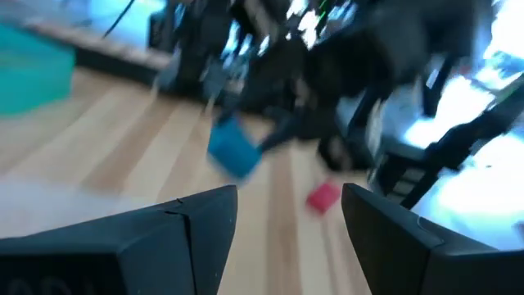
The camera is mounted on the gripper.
When the blue block at pixel <235, 147> is moved to the red block at pixel <322, 197>, does it go right or left in the photo? Format: JSON
Answer:
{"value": "right"}
From the red block at pixel <322, 197>, which vertical direction in the image leads to the blue block at pixel <235, 147>? Say up or down. Format: JSON
Answer:
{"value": "up"}
Does the red block at pixel <322, 197> measure wider than 1 cm? Format: JSON
Answer:
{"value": true}
